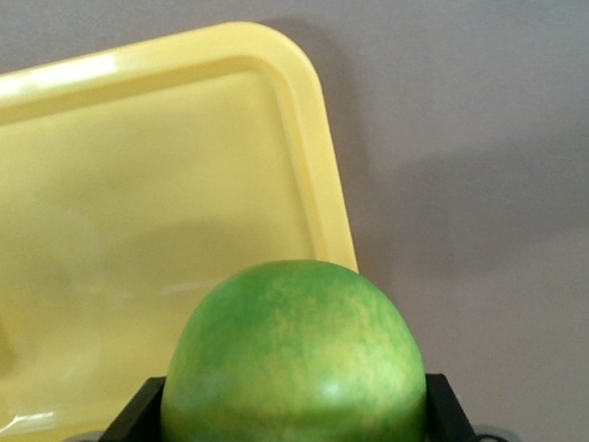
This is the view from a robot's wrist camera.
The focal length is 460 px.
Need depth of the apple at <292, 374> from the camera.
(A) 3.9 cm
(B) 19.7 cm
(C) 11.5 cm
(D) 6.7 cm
C

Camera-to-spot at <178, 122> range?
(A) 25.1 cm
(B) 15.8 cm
A

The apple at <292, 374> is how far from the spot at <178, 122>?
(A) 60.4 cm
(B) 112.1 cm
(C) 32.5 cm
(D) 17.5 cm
D

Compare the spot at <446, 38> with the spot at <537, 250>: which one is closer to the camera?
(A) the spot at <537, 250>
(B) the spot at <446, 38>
B

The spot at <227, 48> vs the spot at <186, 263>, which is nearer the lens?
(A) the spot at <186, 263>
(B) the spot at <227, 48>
B

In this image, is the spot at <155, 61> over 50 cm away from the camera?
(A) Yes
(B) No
B

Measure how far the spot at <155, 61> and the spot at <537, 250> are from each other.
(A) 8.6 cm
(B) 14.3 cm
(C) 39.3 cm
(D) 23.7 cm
D

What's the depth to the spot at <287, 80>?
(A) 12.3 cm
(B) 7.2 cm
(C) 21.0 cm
C

